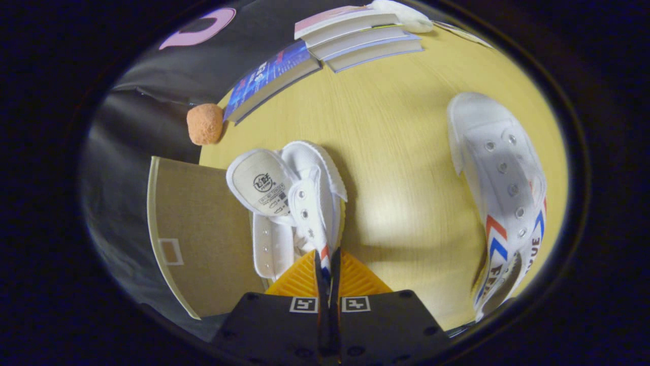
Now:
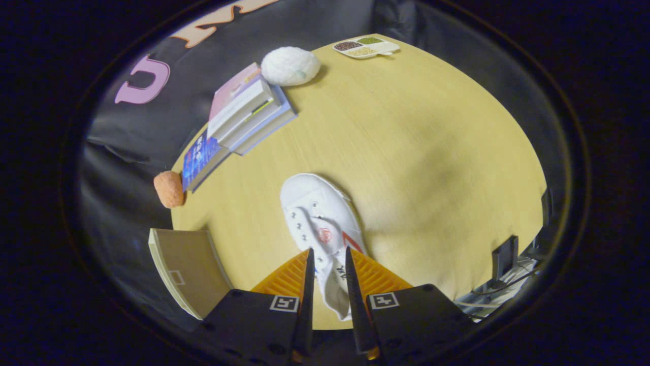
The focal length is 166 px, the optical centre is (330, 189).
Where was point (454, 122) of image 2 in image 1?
out of view
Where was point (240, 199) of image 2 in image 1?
[326, 123]
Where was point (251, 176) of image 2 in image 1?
[355, 94]
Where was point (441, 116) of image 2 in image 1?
out of view
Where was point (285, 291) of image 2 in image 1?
on the gripper
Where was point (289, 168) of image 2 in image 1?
[428, 92]
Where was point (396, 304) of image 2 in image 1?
on the gripper
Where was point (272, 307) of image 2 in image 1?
on the gripper
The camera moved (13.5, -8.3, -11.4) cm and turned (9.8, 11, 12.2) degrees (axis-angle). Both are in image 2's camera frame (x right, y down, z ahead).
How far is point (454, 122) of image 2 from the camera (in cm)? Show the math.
Same point in image 1: out of view, so can't triangulate
Depth ≈ 20.3 cm
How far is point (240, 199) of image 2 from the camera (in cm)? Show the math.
Same point in image 1: (326, 123)
Lens distortion: too large to triangulate
Depth ≈ 33.1 cm
